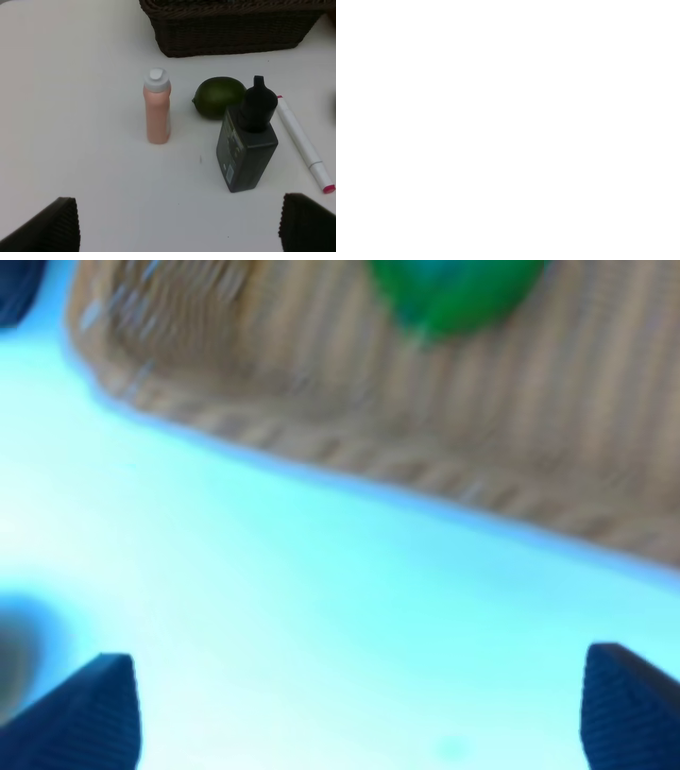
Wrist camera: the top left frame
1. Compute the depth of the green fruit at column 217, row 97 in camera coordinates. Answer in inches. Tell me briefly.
It's about 17.0 in away.
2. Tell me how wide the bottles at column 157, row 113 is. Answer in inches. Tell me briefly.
It measures about 1.2 in.
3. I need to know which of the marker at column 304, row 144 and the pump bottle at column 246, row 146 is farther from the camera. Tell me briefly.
The marker, by depth.
